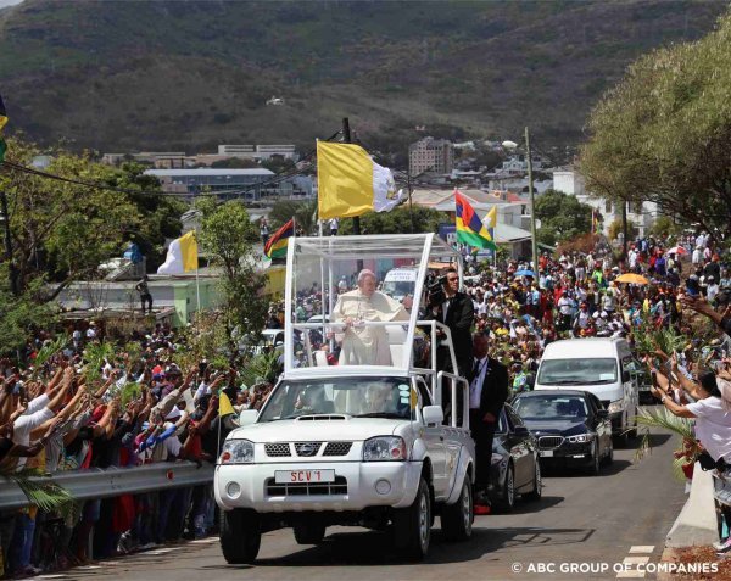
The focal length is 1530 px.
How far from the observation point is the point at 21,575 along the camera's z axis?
13.8 meters

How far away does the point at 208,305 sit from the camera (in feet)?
204

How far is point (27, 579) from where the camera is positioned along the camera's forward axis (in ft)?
44.4

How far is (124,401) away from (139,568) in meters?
5.81

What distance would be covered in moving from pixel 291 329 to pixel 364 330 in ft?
2.54

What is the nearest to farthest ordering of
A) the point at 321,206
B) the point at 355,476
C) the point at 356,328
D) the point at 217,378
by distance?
the point at 355,476 < the point at 356,328 < the point at 217,378 < the point at 321,206

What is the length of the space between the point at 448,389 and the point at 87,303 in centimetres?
5119

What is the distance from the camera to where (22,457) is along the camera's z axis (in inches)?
532

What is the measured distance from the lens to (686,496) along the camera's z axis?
20359mm

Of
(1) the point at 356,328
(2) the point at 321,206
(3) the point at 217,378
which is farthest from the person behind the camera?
(2) the point at 321,206

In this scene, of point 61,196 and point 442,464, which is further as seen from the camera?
point 61,196

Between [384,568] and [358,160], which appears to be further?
[358,160]

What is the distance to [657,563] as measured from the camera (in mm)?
13180

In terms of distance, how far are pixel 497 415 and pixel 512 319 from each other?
2848 cm

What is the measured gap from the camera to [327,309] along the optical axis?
17719 mm

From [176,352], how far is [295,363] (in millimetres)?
23629

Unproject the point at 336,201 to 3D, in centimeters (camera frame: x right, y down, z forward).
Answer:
(-49, -152, 2616)

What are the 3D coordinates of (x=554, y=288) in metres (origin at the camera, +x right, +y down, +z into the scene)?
(6.56, -0.08, 53.16)

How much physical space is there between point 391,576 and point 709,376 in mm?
3165

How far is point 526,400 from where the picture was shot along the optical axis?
27062 mm

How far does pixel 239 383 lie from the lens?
29875 millimetres

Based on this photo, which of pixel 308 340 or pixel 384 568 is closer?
pixel 384 568

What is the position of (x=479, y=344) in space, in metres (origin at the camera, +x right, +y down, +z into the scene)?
(1.29, 0.61, 17.38)
